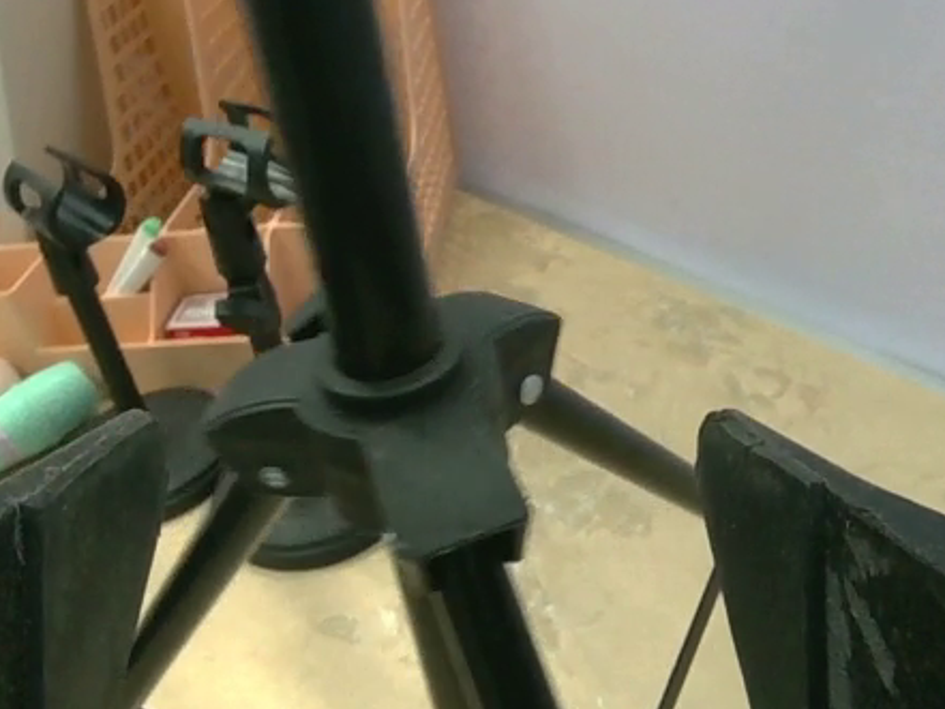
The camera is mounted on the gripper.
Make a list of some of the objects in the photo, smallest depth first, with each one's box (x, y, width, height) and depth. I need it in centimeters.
- black microphone stand: [4, 148, 217, 373]; 45.2 cm
- black microphone stand: [180, 101, 199, 471]; 47.6 cm
- white marker: [105, 218, 58, 78]; 60.4 cm

